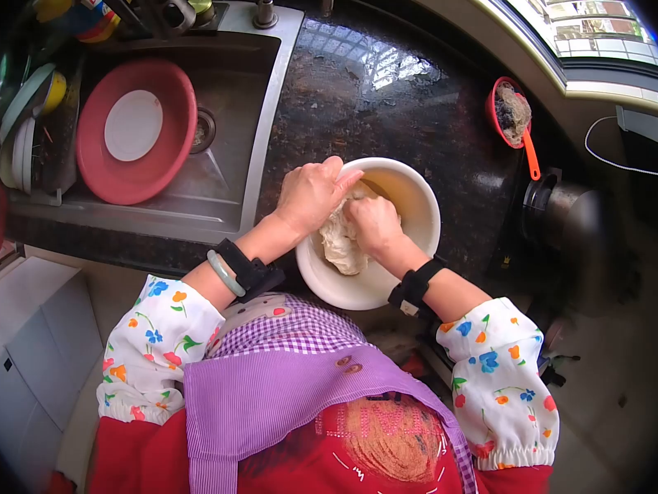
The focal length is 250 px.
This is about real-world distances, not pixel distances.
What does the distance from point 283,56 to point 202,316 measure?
399mm

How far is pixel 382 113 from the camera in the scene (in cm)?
39.8

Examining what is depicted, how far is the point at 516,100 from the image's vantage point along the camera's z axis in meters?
0.363

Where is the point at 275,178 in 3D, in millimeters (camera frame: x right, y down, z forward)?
(-87, -111, 394)

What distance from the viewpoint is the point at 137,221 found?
0.367 m

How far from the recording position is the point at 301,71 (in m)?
0.338

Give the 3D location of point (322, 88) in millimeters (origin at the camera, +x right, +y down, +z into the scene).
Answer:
(-11, -262, 357)

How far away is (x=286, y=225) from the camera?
11.20 inches

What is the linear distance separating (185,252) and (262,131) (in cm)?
24.5

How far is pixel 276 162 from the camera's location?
1.269 feet

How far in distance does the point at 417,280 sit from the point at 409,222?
15.0 cm

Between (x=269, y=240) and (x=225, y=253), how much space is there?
52mm

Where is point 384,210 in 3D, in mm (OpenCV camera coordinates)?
(82, -53, 364)

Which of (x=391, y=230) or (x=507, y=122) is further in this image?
(x=507, y=122)

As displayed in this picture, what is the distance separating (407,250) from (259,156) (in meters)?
0.268

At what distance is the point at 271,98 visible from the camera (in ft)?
1.138

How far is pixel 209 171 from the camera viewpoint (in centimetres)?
53.9

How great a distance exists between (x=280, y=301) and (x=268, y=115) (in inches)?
11.82

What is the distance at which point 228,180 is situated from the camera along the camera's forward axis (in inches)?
22.19

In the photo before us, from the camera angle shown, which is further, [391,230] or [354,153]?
[354,153]
